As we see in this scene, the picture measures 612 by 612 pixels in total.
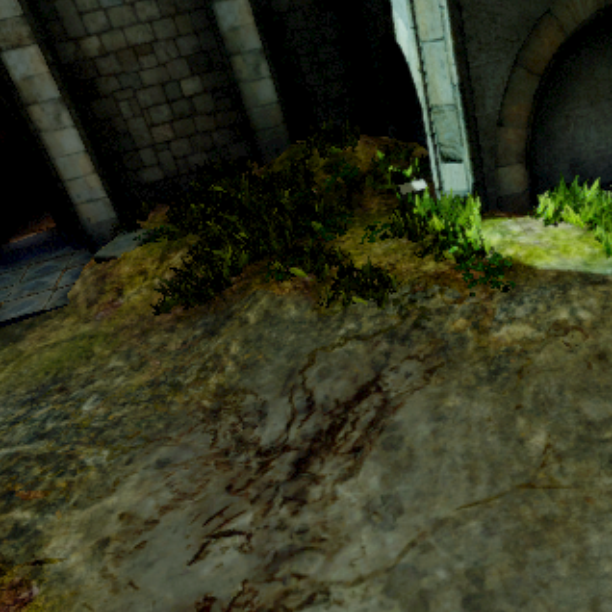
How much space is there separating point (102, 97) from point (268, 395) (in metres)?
7.72

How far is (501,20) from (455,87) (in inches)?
34.3

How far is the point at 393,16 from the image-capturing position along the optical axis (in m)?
9.00

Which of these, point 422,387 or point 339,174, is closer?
point 422,387

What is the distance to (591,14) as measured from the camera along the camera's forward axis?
721cm

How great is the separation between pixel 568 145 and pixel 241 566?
6.85 m

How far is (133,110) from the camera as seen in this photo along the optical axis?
11986 millimetres

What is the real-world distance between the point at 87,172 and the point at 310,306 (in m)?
6.03

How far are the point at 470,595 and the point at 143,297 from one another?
22.0 feet

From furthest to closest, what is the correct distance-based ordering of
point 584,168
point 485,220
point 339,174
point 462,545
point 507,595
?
point 339,174, point 584,168, point 485,220, point 462,545, point 507,595

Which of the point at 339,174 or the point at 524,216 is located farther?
the point at 339,174

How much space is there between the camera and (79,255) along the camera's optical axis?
1207 cm

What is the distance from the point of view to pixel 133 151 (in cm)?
1221

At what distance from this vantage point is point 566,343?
5270 mm

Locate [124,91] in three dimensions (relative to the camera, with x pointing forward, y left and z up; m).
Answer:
(11.88, 2.92, 3.54)

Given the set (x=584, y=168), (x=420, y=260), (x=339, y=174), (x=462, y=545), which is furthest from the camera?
(x=339, y=174)

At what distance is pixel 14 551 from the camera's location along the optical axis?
5.32m

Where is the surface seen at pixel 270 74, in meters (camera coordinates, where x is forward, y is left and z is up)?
(11.15, 0.46, 3.76)

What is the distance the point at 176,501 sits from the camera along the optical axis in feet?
17.2

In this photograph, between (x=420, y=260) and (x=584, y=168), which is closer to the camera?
(x=420, y=260)

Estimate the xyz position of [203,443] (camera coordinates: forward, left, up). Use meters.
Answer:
(5.87, 0.91, -1.31)

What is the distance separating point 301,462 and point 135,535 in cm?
140

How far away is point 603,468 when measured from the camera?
13.4 ft
